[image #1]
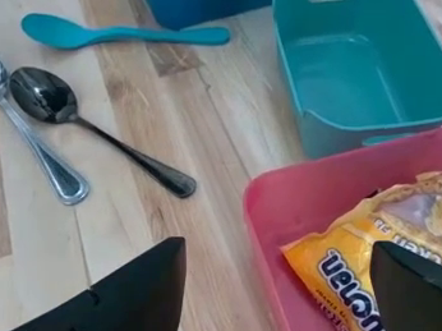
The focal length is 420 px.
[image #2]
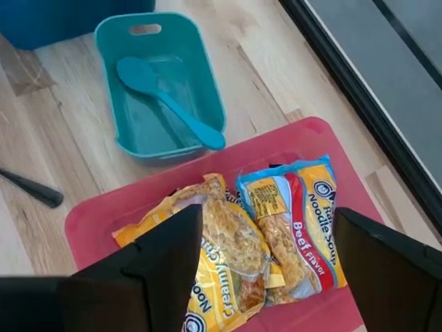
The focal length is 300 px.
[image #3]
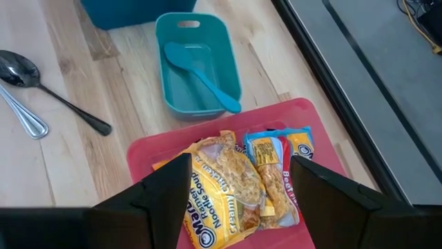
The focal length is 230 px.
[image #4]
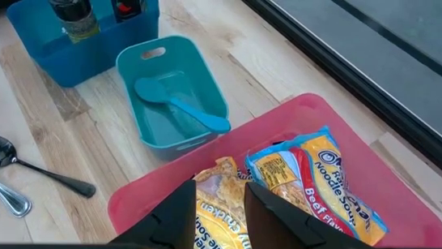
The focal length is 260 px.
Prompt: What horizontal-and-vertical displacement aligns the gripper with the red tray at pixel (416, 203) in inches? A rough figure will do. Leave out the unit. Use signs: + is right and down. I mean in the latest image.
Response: [8, 3]

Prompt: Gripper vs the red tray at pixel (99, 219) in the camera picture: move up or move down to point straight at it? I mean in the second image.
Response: down

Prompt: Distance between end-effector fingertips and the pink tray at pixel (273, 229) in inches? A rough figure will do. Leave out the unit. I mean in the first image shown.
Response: 6

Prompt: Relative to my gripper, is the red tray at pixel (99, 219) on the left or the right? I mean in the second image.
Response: left

